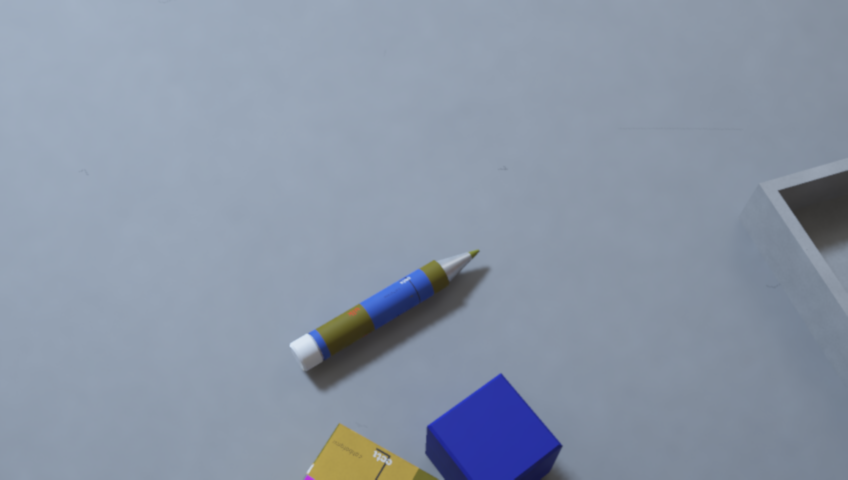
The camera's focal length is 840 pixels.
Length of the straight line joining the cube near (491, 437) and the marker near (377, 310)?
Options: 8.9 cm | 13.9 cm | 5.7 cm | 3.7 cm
8.9 cm
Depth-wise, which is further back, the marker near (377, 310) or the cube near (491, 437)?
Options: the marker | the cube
the marker
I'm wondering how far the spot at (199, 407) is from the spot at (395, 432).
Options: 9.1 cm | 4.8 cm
9.1 cm
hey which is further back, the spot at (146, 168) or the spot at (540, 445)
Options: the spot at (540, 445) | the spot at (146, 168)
the spot at (146, 168)
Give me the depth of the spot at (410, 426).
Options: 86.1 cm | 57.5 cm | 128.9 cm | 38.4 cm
38.4 cm
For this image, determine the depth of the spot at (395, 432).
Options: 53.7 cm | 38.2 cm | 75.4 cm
38.2 cm
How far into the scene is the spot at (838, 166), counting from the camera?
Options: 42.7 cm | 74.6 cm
42.7 cm
